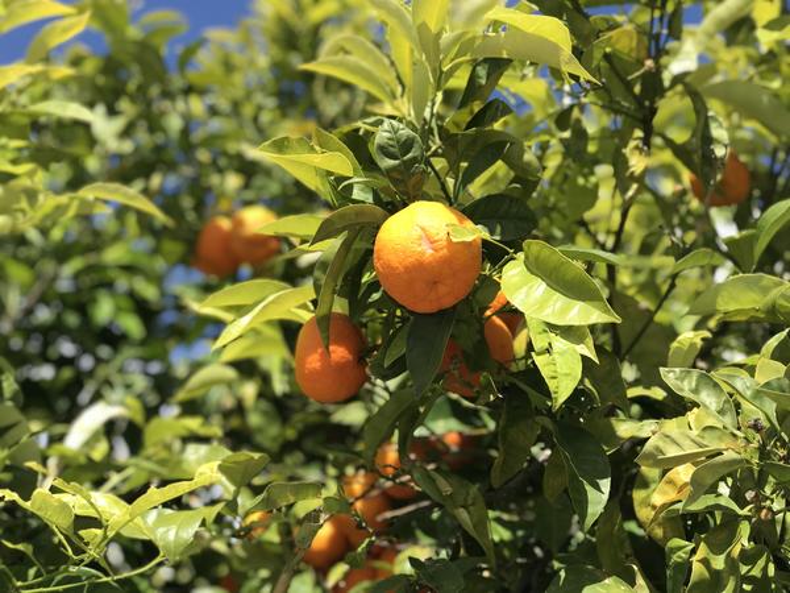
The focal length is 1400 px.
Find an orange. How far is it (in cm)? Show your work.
Location: (425, 257)
Opposite edges: (402, 210), (450, 306)
Apparent span = √((450 - 402)² + (306 - 210)²) = 107 px
Real span ≈ 7.1 cm
Distance = focal length × real span / apparent span = 1400 × 7.1 / 107 = 92.9 cm
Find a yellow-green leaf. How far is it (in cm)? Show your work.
Location: (124, 198)
Opposite edges: (86, 186), (171, 220)
Apparent span = √((171 - 86)² + (220 - 186)²) = 92 px
Real span ≈ 8.3 cm
Distance = focal length × real span / apparent span = 1400 × 8.3 / 92 = 126.3 cm
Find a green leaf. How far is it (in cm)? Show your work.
Location: (531, 41)
Opposite edges: (486, 20), (594, 78)
Apparent span = √((594 - 486)² + (78 - 20)²) = 123 px
Real span ≈ 8.6 cm
Distance = focal length × real span / apparent span = 1400 × 8.6 / 123 = 97.9 cm
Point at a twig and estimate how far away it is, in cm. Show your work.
Location: (651, 318)
Opposite edges: (622, 359), (677, 276)
Apparent span = √((677 - 622)² + (359 - 276)²) = 100 px
Real span ≈ 8.0 cm
Distance = focal length × real span / apparent span = 1400 × 8.0 / 100 = 112.0 cm
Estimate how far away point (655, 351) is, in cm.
114.9
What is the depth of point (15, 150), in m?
1.315
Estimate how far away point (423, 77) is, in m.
1.051
